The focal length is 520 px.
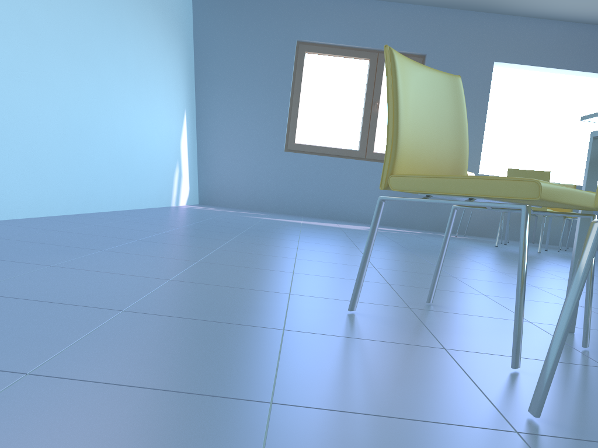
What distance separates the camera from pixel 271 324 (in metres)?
1.16

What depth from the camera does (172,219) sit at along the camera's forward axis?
3.55 metres

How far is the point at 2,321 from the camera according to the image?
967 mm

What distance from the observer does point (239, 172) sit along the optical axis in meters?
5.94

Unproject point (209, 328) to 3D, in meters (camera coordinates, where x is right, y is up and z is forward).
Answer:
(-0.19, -0.22, 1.08)

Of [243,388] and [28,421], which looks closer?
[28,421]

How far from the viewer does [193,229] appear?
9.99 ft

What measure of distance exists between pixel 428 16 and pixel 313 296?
517 cm

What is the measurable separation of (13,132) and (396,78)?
197cm

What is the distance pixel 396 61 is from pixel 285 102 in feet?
15.4

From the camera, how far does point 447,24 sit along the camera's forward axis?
5796 mm

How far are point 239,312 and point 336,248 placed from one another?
5.68 feet

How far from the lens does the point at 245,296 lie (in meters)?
1.42

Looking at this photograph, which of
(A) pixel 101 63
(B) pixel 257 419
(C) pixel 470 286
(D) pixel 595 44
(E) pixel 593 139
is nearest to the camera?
(B) pixel 257 419

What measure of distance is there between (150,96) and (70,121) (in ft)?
4.37

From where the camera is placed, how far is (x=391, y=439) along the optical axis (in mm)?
671

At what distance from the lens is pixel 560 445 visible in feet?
2.33

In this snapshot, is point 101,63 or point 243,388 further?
point 101,63

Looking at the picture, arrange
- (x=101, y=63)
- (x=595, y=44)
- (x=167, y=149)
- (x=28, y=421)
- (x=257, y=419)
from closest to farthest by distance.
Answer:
1. (x=28, y=421)
2. (x=257, y=419)
3. (x=101, y=63)
4. (x=167, y=149)
5. (x=595, y=44)

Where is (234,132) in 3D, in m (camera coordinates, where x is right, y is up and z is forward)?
(-0.74, 1.04, 5.91)

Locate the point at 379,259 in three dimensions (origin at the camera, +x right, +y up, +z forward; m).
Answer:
(0.41, -0.18, 2.63)

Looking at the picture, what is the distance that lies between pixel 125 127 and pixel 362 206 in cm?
302

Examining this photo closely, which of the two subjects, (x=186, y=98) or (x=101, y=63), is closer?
(x=101, y=63)
